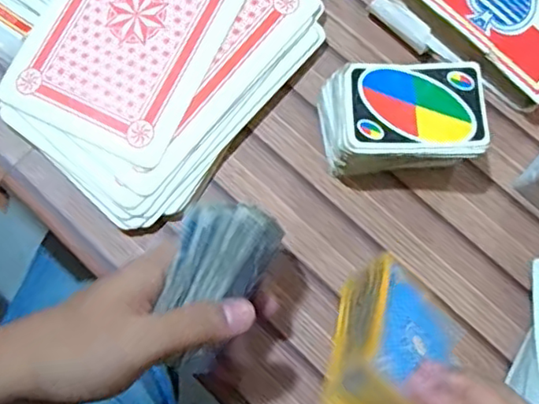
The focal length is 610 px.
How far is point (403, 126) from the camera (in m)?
0.37
